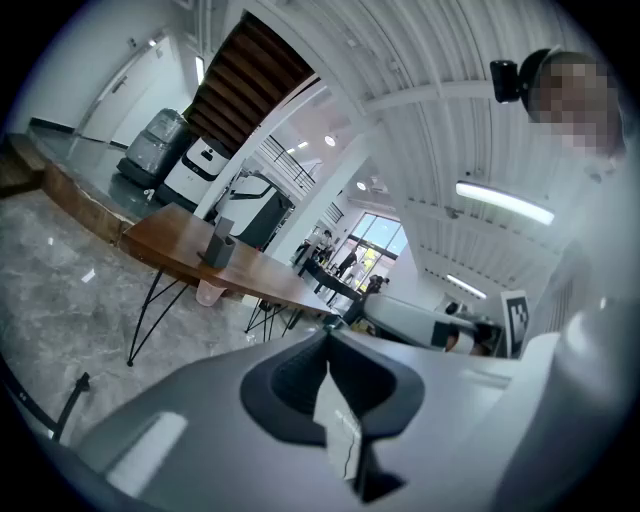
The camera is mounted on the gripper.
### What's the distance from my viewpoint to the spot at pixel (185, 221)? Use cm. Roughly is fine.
57 centimeters

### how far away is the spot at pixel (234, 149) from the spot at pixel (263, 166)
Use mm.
4099 millimeters

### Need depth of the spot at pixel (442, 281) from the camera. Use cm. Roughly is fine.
455 centimeters

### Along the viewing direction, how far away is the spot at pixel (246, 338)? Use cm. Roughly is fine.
114 centimeters

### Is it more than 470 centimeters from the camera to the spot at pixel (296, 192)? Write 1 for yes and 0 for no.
1

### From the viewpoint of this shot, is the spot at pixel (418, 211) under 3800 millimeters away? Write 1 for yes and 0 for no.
1

